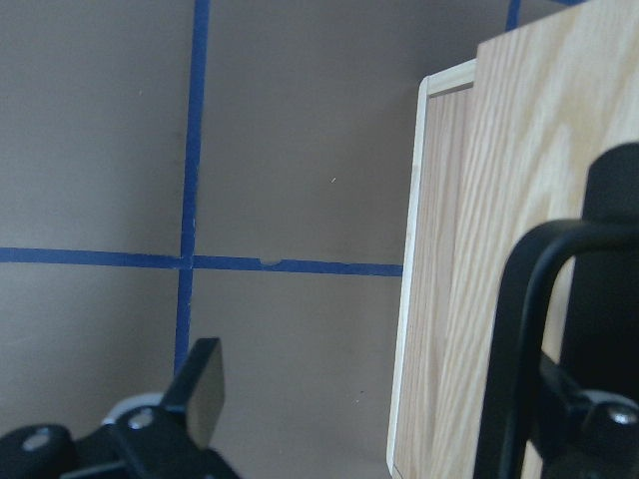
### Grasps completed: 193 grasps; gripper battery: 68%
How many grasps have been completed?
193 grasps have been completed.

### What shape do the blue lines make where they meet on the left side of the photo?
They make a cross shape.

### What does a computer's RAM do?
RAM temporarily holds the data and programs that the computer is currently using.

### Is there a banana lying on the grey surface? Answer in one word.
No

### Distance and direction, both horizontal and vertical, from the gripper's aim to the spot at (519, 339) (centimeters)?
Right 4.1 cm, then up 1.8 cm

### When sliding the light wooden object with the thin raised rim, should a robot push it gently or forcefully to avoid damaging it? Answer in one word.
Gently

